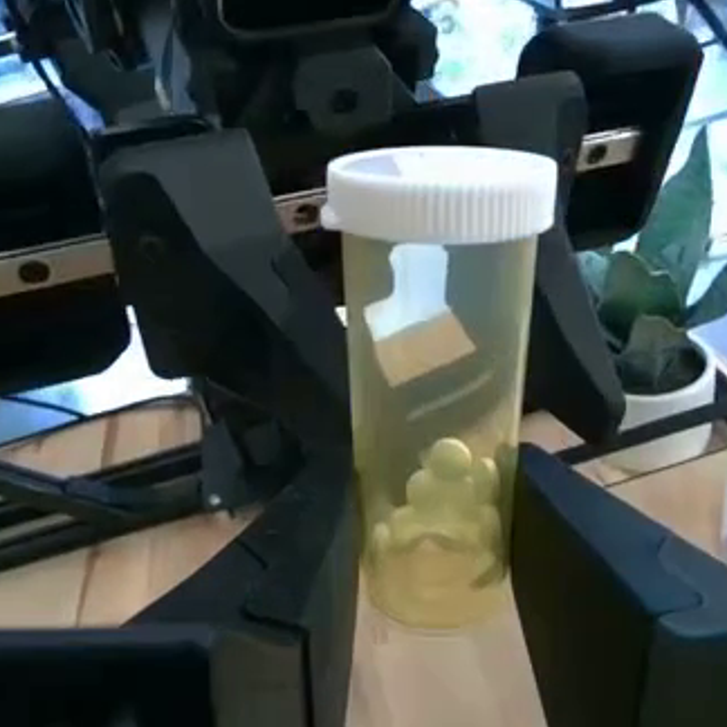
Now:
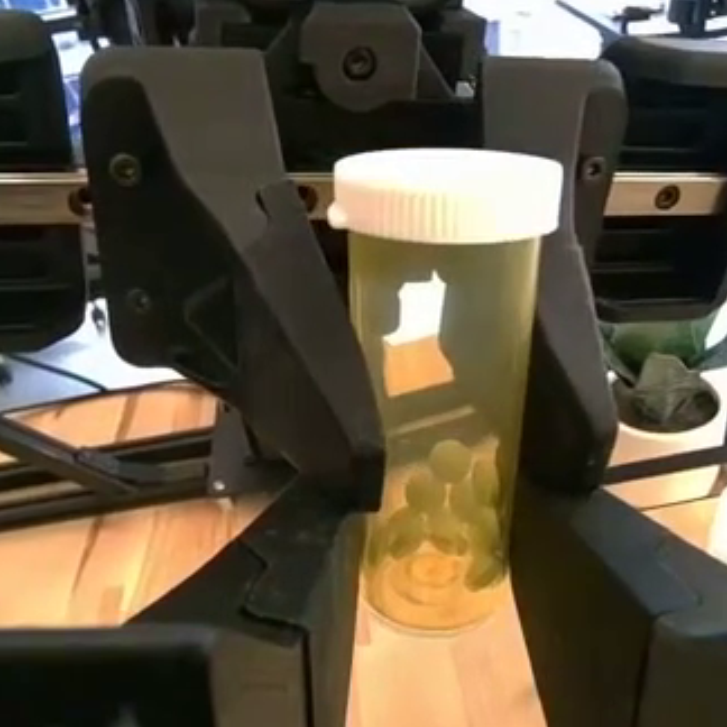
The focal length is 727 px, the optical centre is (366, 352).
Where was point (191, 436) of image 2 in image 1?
[180, 453]
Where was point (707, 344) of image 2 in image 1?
[689, 301]
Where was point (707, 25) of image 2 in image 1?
out of view
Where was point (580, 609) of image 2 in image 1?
on the gripper
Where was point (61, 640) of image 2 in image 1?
on the gripper
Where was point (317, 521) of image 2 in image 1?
on the gripper
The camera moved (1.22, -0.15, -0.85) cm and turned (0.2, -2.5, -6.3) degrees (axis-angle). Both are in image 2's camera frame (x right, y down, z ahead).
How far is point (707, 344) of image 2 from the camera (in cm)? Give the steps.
Match in image 1: (689, 301)
Lens distortion: small
Without the rotation = (689, 301) rotated by (-0.2, 2.5, 6.3) degrees = (731, 341)
Shift in x = 731 − 707 = 24 px
Pixels from centre = 731 − 366 = 365 px
Depth = (focal length × move right − pixels from centre × move ahead) / shift = (727 × 1.22 − 365 × (-0.85)) / 24 = (886.94 − (-310.25)) / 24 = 1197.19 / 24 = 49.9 cm
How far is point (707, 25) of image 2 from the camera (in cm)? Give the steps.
Match in image 1: out of view, so can't triangulate
Depth by eye ≈ 202.5 cm
